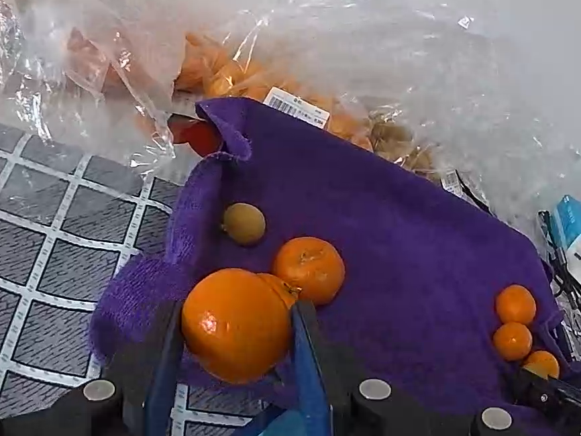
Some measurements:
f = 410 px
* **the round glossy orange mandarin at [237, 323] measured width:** 3.0 centimeters
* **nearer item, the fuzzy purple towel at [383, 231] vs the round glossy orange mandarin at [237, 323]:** the round glossy orange mandarin
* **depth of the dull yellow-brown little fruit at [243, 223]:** 23.9 centimeters
